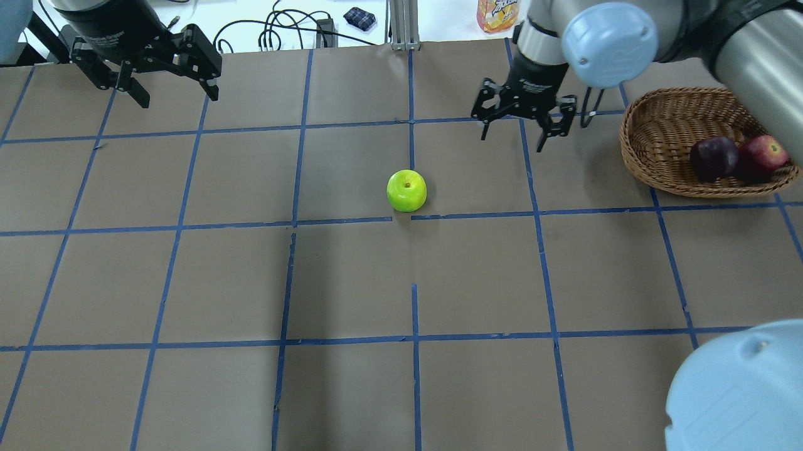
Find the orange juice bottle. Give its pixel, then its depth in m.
(493, 16), 1.152 m
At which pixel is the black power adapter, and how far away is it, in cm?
(327, 32), 117.9 cm
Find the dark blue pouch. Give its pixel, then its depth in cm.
(363, 20), 121.0 cm
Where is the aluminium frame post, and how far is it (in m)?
(404, 33), 1.023 m
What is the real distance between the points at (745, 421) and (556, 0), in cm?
41.7
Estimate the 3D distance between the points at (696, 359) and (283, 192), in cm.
81.9
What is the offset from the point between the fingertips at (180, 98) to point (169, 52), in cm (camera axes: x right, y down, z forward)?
3.0, -2.6, -8.5
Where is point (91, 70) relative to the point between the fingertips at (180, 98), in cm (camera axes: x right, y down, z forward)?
-6.5, -1.0, -7.3
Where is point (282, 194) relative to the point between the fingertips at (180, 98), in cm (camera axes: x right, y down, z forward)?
3.6, 10.2, 35.0
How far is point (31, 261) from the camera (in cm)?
89.9
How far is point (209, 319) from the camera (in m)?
0.824
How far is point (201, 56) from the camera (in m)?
0.493
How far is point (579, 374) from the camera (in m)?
0.747
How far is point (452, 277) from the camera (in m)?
0.829
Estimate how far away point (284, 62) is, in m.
1.087
